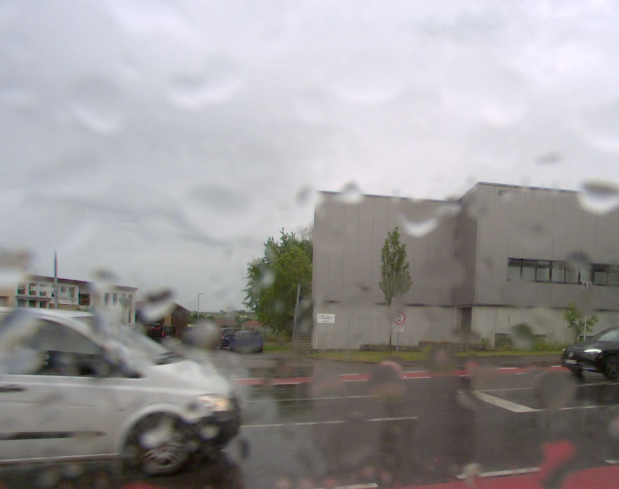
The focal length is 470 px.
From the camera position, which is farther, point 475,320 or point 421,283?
point 421,283

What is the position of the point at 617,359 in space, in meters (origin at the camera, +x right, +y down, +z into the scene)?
(9.35, 3.27, 12.43)

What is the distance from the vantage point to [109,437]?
17.0ft

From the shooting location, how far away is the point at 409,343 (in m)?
32.3

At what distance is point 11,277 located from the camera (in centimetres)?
3694

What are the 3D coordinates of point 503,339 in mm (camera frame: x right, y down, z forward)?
(13698, 6381, 30594)

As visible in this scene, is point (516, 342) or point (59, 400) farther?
point (516, 342)

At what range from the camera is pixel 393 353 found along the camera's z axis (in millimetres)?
25011

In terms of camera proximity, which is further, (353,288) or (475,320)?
(353,288)

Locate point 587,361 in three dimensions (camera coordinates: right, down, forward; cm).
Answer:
(876, 349, 1308)

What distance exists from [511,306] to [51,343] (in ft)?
88.7

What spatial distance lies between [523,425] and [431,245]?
88.6 ft

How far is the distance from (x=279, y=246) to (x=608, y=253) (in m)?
59.6

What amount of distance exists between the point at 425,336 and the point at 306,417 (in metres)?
25.8

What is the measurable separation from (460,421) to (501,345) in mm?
20768

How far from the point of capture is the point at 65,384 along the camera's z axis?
530cm

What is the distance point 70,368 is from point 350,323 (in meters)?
28.1

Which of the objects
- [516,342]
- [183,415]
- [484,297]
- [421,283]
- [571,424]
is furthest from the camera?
[421,283]

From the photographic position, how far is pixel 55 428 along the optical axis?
517 centimetres

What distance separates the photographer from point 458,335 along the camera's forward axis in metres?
31.5

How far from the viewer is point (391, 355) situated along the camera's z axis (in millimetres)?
22043

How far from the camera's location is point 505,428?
658 cm

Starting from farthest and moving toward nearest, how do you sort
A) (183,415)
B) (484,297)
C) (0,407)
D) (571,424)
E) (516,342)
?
(484,297)
(516,342)
(571,424)
(183,415)
(0,407)
